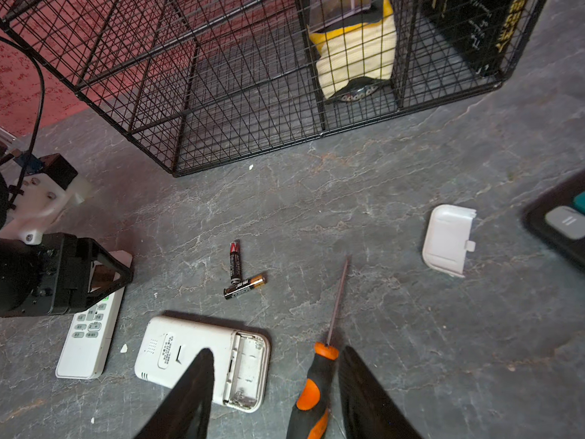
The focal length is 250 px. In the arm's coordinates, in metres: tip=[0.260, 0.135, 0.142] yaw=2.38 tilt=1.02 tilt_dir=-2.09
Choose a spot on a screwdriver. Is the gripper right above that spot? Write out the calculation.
Screwdriver: at (309, 397)
Where the gripper would land: (327, 365)
Gap right in the picture ≈ -0.015 m
Gap up in the picture ≈ -0.019 m
Picture right, in the arm's axes = (cos(yaw), sin(yaw)) = (cos(2.38), sin(2.38)) = (-0.724, 0.690)
Picture up, in the arm's axes = (-sin(yaw), cos(yaw)) = (-0.690, -0.724)
Move = gap right · picture right + gap up · picture up = -0.015 · (-0.724, 0.690) + (-0.019) · (-0.690, -0.724) = (0.024, 0.003) m
Goal = tip + move = (0.260, 0.135) + (0.024, 0.003) = (0.284, 0.138) m
Length of the move = √(0.024² + 0.003²) = 0.024 m
Lined up (within 0.02 m)? 0.024 ≥ 0.02, so no
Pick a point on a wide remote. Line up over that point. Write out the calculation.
Wide remote: at (185, 347)
Where the gripper would land: (327, 365)
Gap right in the picture ≈ -0.130 m
Gap up in the picture ≈ 0.015 m
Picture right, in the arm's axes = (cos(yaw), sin(yaw)) = (cos(2.38), sin(2.38)) = (-0.724, 0.690)
Picture up, in the arm's axes = (-sin(yaw), cos(yaw)) = (-0.690, -0.724)
Move = gap right · picture right + gap up · picture up = -0.130 · (-0.724, 0.690) + 0.015 · (-0.690, -0.724) = (0.084, -0.101) m
Goal = tip + move = (0.260, 0.135) + (0.084, -0.101) = (0.344, 0.034) m
Length of the move = √(0.084² + (-0.101)²) = 0.131 m
Already lined up (within 0.02 m)? 0.131 ≥ 0.02, so no
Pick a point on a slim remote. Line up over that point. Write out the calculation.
Slim remote: at (88, 342)
Where the gripper would land: (327, 365)
Gap right in the picture ≈ -0.255 m
Gap up in the picture ≈ 0.024 m
Picture right, in the arm's axes = (cos(yaw), sin(yaw)) = (cos(2.38), sin(2.38)) = (-0.724, 0.690)
Picture up, in the arm's axes = (-sin(yaw), cos(yaw)) = (-0.690, -0.724)
Move = gap right · picture right + gap up · picture up = -0.255 · (-0.724, 0.690) + 0.024 · (-0.690, -0.724) = (0.168, -0.193) m
Goal = tip + move = (0.260, 0.135) + (0.168, -0.193) = (0.428, -0.058) m
Length of the move = √(0.168² + (-0.193)²) = 0.256 m
Already lined up (within 0.02 m)? 0.256 ≥ 0.02, so no
